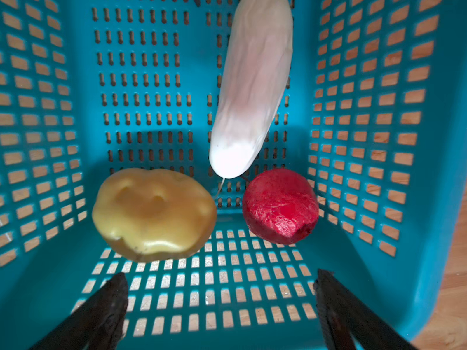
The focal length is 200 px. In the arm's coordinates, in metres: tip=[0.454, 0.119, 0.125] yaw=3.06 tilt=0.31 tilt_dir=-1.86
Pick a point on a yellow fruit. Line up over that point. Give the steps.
Yellow fruit: at (153, 210)
Where the gripper would land: (214, 223)
Gap right in the picture ≈ -0.042 m
Gap up in the picture ≈ 0.015 m
Picture right, in the arm's axes = (cos(yaw), sin(yaw)) = (cos(3.06), sin(3.06)) = (-0.997, 0.082)
Picture up, in the arm's axes = (-sin(yaw), cos(yaw)) = (-0.082, -0.997)
Move = gap right × picture right + gap up × picture up = -0.042 × (-0.997, 0.082) + 0.015 × (-0.082, -0.997) = (0.041, -0.018) m
Target = tip + move = (0.454, 0.119) + (0.041, -0.018) = (0.495, 0.101) m
Length of the move = √(0.041² + (-0.018)²) = 0.045 m
Lined up before moving (within 0.02 m)? 0.045 ≥ 0.02, so no
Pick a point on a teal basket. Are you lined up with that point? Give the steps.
Teal basket: at (85, 84)
Where the gripper would land: (214, 223)
Gap right in the picture ≈ -0.106 m
Gap up in the picture ≈ 0.103 m
Picture right, in the arm's axes = (cos(yaw), sin(yaw)) = (cos(3.06), sin(3.06)) = (-0.997, 0.082)
Picture up, in the arm's axes = (-sin(yaw), cos(yaw)) = (-0.082, -0.997)
Move = gap right × picture right + gap up × picture up = -0.106 × (-0.997, 0.082) + 0.103 × (-0.082, -0.997) = (0.097, -0.111) m
Target = tip + move = (0.454, 0.119) + (0.097, -0.111) = (0.551, 0.008) m
Length of the move = √(0.097² + (-0.111)²) = 0.147 m
Lined up (within 0.02 m)? 0.147 ≥ 0.02, so no
